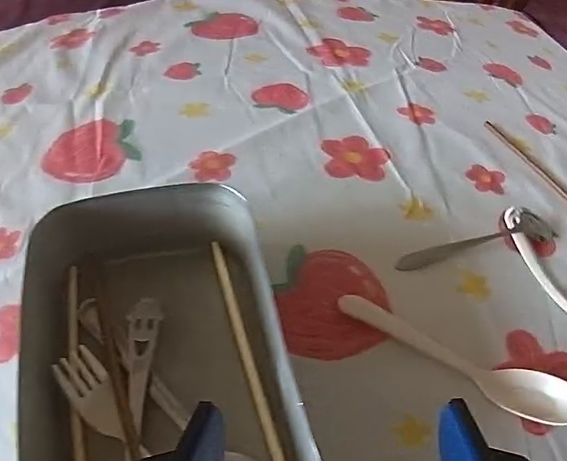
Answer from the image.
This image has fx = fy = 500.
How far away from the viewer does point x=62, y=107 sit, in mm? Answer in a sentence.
The camera is separated from point x=62, y=107 by 414 mm.
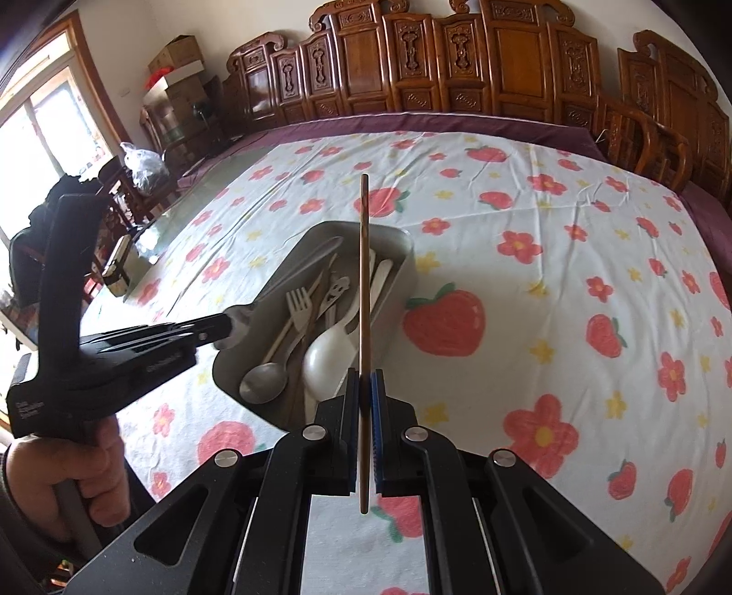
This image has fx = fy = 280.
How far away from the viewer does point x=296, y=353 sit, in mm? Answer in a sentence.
The camera is separated from point x=296, y=353 by 273 mm.
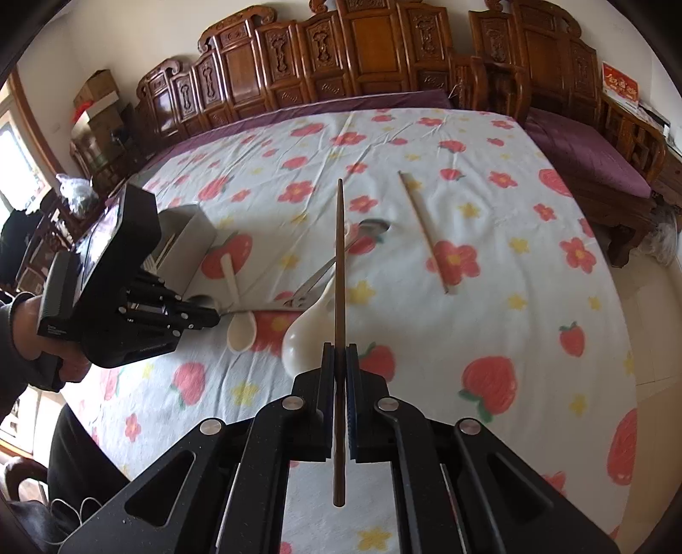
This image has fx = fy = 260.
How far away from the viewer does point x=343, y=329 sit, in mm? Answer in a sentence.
The camera is separated from point x=343, y=329 by 128 mm.
